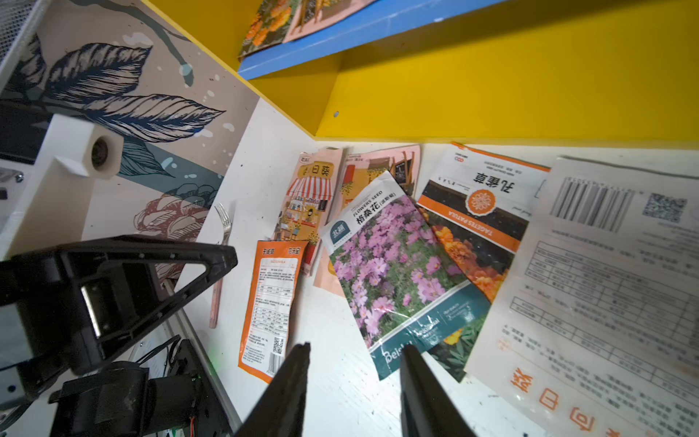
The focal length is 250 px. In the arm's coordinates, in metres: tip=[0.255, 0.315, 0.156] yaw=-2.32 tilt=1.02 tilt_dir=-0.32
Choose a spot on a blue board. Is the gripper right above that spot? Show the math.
Blue board: pixel (389, 17)
Spot straight below the gripper: (450, 346)
Gap right in the picture ~ 0.027 m (measured in the arm's xy plane; from this camera angle, the point appears left of the landing spot)
Gap up in the picture ~ 0.175 m
Picture right, in the arm's axes = (cos(yaw), sin(yaw)) = (cos(-2.32), sin(-2.32)) = (-0.681, -0.732)
Picture up, in the arm's axes = (-sin(yaw), cos(yaw)) = (0.732, -0.681)
Move = gap right * picture right + gap up * picture up = 0.027 * (-0.681, -0.732) + 0.175 * (0.732, -0.681) = (0.110, -0.139) m
Target = tip + move = (0.255, 0.315) + (0.110, -0.139) = (0.365, 0.176) m
Distance to move = sqrt(0.110**2 + (-0.139)**2) = 0.177 m
Lined up (within 0.02 m)? 0.177 >= 0.02, so no
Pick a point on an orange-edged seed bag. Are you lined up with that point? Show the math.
Orange-edged seed bag: pixel (277, 255)
Spot straight below the gripper: (450, 346)
Gap right in the picture ~ -0.228 m
Gap up in the picture ~ 0.106 m
Picture right, in the arm's axes = (cos(yaw), sin(yaw)) = (cos(-2.32), sin(-2.32)) = (-0.681, -0.732)
Picture up, in the arm's axes = (-sin(yaw), cos(yaw)) = (0.732, -0.681)
Move = gap right * picture right + gap up * picture up = -0.228 * (-0.681, -0.732) + 0.106 * (0.732, -0.681) = (0.233, 0.095) m
Target = tip + move = (0.255, 0.315) + (0.233, 0.095) = (0.488, 0.410) m
Distance to move = sqrt(0.233**2 + 0.095**2) = 0.252 m
Lined up (within 0.02 m)? 0.252 >= 0.02, so no
